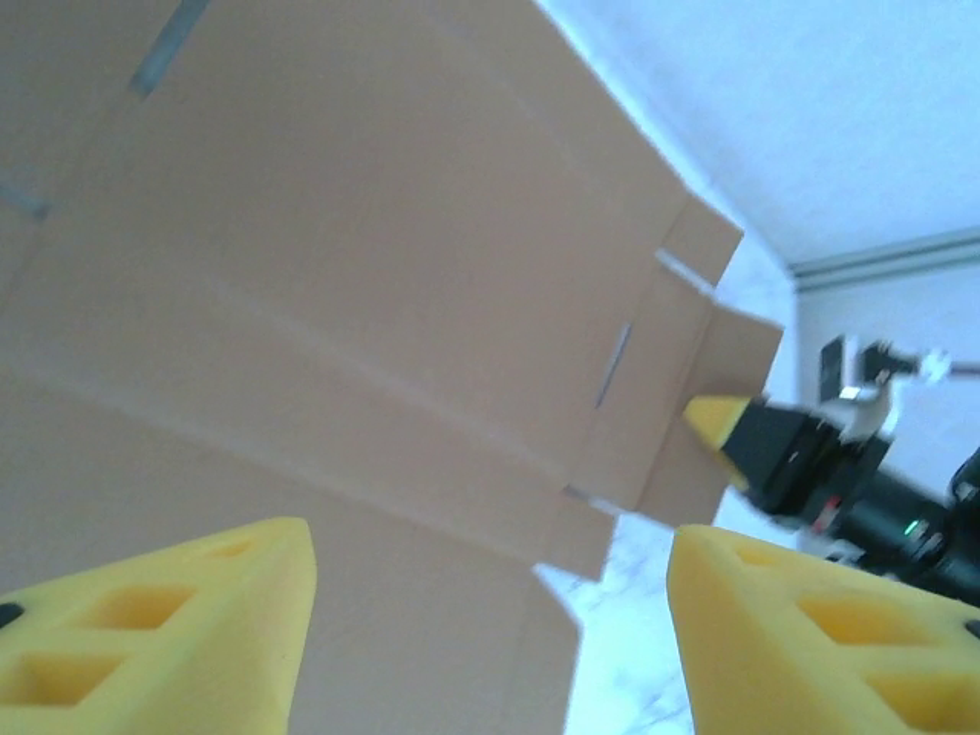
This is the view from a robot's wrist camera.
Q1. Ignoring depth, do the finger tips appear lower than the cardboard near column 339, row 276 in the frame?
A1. Yes.

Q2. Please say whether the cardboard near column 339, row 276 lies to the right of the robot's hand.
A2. No

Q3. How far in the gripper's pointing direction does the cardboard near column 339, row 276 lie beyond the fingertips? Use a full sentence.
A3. The remaining forward travel before the fingers are even with the cardboard near column 339, row 276 is 181 millimetres.

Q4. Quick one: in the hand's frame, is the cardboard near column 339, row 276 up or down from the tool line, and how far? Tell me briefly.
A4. Move 24 millimetres down.

